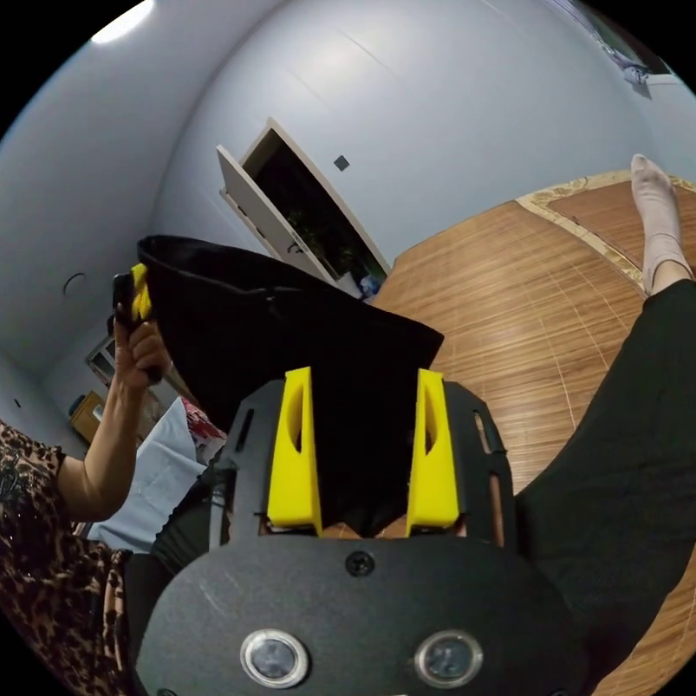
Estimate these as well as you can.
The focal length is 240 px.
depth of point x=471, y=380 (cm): 50.0
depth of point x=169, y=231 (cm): 416.8
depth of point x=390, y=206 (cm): 254.2
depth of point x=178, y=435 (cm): 150.3
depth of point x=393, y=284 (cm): 148.5
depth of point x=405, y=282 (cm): 138.3
